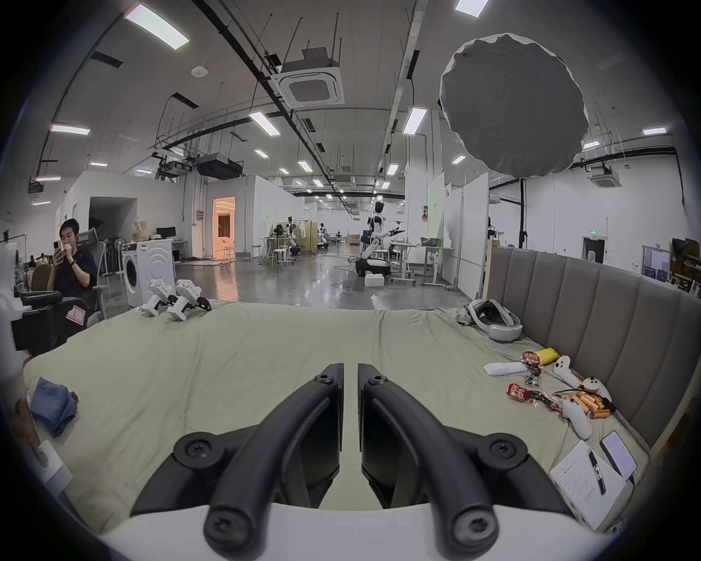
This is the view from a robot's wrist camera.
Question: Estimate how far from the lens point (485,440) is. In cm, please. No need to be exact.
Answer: 5 cm.

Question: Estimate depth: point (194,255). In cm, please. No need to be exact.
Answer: 606 cm.

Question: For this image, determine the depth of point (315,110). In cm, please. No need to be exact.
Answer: 516 cm.

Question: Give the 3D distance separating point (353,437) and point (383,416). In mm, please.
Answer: 351 mm.

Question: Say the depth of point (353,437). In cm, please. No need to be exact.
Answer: 32 cm.

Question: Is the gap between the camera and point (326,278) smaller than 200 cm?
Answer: No.

